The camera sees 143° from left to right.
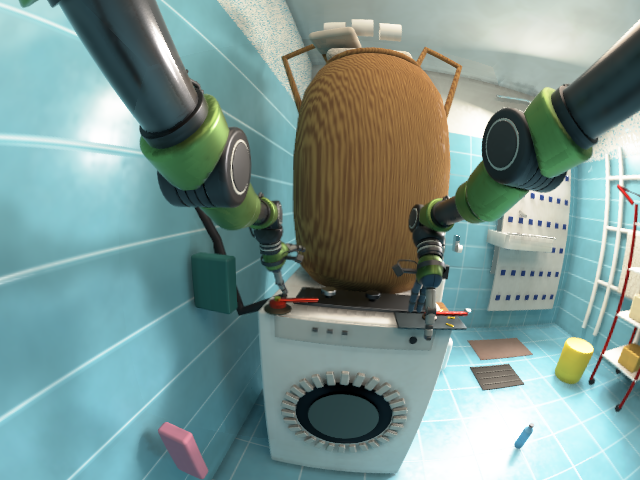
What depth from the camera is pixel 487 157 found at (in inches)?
11.00

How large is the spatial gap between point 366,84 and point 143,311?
0.98 m

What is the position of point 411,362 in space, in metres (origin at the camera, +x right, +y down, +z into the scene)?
(0.293, 0.392, 0.720)

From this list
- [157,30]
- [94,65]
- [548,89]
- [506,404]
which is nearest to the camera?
[157,30]

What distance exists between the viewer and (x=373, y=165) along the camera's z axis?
2.592 feet

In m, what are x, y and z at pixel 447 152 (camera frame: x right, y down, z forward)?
(0.504, -0.346, 0.886)

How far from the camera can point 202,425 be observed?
0.75 metres

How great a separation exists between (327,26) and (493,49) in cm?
155.1

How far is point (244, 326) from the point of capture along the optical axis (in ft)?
3.90

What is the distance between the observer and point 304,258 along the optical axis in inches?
40.50

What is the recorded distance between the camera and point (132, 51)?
0.11 m

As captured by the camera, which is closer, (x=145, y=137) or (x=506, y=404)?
(x=145, y=137)

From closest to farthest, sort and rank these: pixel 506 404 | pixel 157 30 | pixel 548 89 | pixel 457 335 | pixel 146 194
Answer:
pixel 157 30 < pixel 548 89 < pixel 146 194 < pixel 506 404 < pixel 457 335

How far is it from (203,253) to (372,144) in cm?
64.6

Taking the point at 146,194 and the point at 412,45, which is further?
the point at 412,45

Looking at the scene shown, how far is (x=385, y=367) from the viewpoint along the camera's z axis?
73.5 cm

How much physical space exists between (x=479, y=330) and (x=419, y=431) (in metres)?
1.60

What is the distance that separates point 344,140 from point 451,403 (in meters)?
1.67

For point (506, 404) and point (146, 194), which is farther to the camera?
point (506, 404)

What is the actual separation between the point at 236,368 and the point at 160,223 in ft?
2.72

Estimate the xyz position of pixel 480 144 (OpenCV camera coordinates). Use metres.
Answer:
(1.554, -0.925, 2.023)

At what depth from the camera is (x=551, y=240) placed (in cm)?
168.3

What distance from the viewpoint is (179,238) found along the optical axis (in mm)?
684
